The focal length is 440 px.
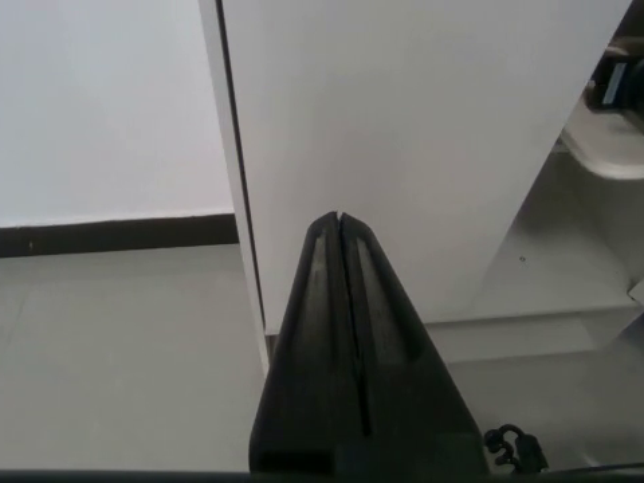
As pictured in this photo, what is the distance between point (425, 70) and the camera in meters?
0.259

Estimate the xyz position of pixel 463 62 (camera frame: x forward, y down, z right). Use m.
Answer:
(0.259, -0.105, 0.082)

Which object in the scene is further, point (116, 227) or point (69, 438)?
point (116, 227)

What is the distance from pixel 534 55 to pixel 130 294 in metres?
0.585

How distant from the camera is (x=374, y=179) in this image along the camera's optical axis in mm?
318

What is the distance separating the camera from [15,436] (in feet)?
1.705

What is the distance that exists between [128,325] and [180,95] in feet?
1.073

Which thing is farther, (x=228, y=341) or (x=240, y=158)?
(x=228, y=341)

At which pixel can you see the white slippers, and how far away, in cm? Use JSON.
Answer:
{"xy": [613, 141], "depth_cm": 35.0}

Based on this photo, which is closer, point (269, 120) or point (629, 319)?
point (269, 120)

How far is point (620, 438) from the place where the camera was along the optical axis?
576 mm

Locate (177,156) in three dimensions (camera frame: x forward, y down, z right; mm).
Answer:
(570, -113, -191)

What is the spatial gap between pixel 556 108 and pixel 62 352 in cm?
63.6

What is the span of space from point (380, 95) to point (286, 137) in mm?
63

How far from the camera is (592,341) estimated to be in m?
0.643

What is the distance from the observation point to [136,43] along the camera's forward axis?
46.1cm

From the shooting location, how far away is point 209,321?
61.9 centimetres

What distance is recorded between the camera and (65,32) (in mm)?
446
